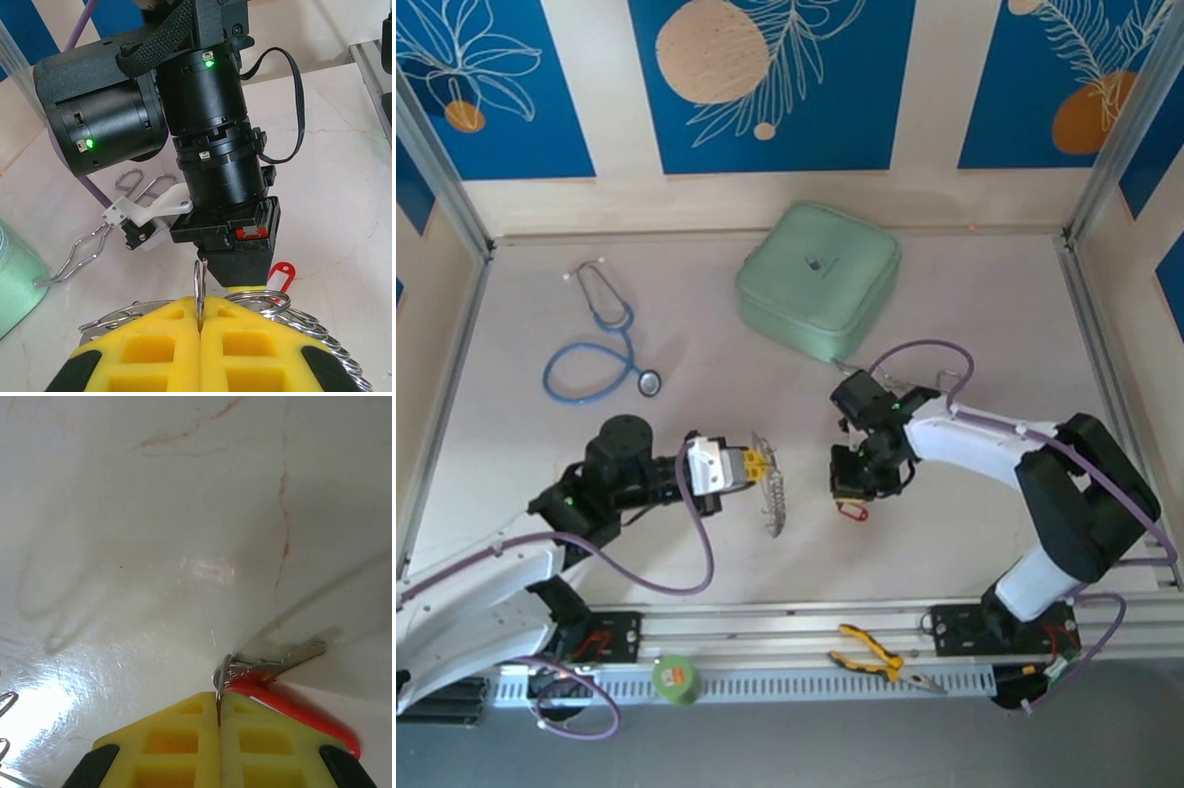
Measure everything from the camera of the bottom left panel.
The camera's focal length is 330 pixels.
As the crow flies, the silver key near [286, 659] to the surface at [177, 591] is 4 centimetres.
Of the surface at [177, 591] and the surface at [209, 427], the one in front from the camera's view is the surface at [209, 427].
The z-distance from the camera to the silver key near [286, 659] is 9 centimetres.
From the lens, the surface at [370, 620] is about 8 centimetres away.
